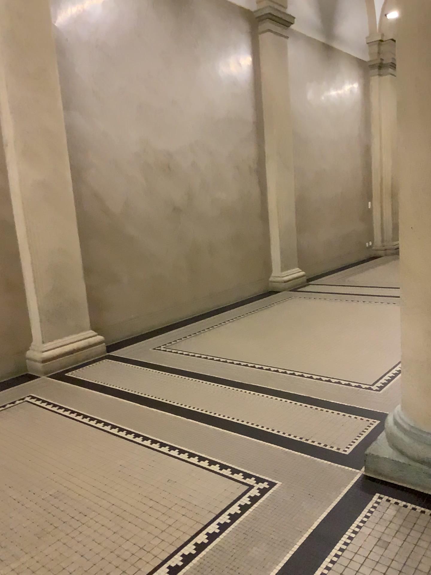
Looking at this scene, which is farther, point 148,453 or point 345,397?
point 345,397

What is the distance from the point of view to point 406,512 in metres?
2.14

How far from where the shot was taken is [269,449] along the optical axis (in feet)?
9.16

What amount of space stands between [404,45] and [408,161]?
52 cm

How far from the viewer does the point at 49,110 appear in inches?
175

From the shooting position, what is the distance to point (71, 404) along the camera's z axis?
370 centimetres

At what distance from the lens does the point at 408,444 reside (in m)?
2.38

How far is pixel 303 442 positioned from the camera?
111 inches

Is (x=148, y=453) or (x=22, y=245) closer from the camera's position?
(x=148, y=453)

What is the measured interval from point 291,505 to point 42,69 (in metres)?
4.16

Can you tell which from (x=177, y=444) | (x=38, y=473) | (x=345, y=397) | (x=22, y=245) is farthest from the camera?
(x=22, y=245)

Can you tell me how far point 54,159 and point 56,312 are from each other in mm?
1451

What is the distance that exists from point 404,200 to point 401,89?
1.64 feet

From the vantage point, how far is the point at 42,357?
14.6 ft

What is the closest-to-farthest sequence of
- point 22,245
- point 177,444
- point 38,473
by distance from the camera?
point 38,473 → point 177,444 → point 22,245

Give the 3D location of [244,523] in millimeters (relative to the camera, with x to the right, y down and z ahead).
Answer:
(135, 1084, 2139)

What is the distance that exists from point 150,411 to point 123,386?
61cm

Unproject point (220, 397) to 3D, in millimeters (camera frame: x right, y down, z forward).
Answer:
(42, 883, 3625)

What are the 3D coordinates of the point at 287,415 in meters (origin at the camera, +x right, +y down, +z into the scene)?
(0.49, 0.90, 3.22)

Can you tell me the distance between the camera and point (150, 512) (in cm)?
228

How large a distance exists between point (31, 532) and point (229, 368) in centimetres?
229

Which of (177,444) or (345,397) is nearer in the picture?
(177,444)

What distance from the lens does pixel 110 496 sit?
2.44 metres
